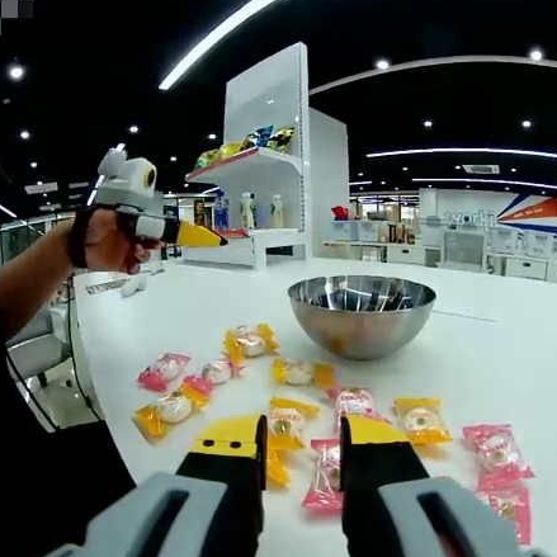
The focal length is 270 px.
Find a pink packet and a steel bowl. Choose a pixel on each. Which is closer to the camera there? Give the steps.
Pink packet: at (500, 458), depth ~ 12.9 cm
Steel bowl: at (359, 317), depth ~ 26.8 cm
Compare the depths: 12.9 < 26.8
Closer to the camera: pink packet
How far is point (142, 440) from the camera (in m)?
0.18
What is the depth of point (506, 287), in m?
0.68
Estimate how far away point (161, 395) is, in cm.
25.9
